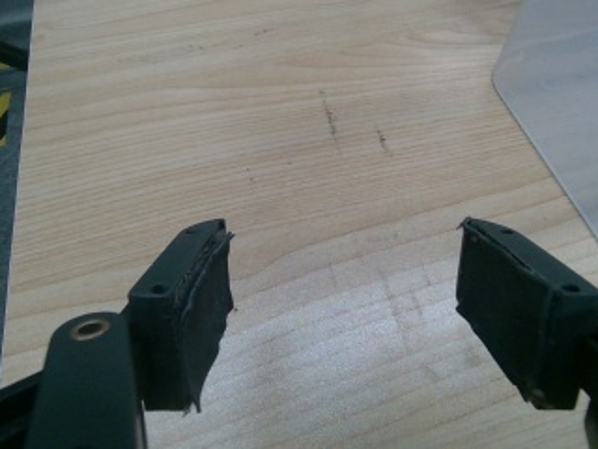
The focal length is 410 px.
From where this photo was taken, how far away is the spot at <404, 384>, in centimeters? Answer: The depth is 14.1 cm.
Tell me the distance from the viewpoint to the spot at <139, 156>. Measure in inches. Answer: The depth is 7.6 in.
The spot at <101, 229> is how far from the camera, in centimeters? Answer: The spot at <101, 229> sits about 17.6 cm away.
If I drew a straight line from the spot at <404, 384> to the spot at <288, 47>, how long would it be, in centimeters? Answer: That's roughly 17.9 cm.
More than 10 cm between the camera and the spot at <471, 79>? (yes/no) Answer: Yes
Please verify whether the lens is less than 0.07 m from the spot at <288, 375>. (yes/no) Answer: No
